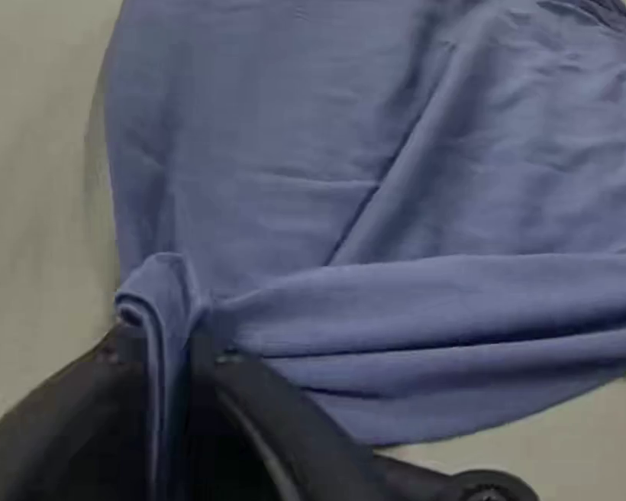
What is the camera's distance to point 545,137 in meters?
0.219

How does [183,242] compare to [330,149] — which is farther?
[330,149]

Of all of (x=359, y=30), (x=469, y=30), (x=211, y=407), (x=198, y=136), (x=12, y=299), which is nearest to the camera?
(x=211, y=407)

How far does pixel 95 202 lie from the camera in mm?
151

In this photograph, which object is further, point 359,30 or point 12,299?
point 359,30

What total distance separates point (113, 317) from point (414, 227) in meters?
0.115

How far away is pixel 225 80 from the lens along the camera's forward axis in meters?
0.203

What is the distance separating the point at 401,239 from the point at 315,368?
61 millimetres

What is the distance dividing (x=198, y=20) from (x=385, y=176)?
15.2 cm

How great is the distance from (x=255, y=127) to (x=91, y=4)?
0.558ft

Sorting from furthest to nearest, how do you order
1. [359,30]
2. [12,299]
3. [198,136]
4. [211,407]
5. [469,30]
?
[469,30] > [359,30] > [198,136] > [12,299] > [211,407]

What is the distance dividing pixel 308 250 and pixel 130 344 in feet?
0.247

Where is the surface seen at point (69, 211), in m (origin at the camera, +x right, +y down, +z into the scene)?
(-0.091, -0.012, 0.145)

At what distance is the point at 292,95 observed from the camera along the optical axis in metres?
0.200

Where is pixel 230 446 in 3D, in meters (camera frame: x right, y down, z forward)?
(-0.014, 0.040, 0.084)

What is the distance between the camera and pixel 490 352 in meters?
0.143

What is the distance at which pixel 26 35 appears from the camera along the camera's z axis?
19.9cm

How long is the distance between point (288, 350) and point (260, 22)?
0.200 m

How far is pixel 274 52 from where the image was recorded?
0.222 m

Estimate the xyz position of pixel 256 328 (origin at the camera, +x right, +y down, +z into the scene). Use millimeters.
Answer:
(-16, 23, 130)

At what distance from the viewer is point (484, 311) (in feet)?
0.485

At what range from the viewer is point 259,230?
15.5cm
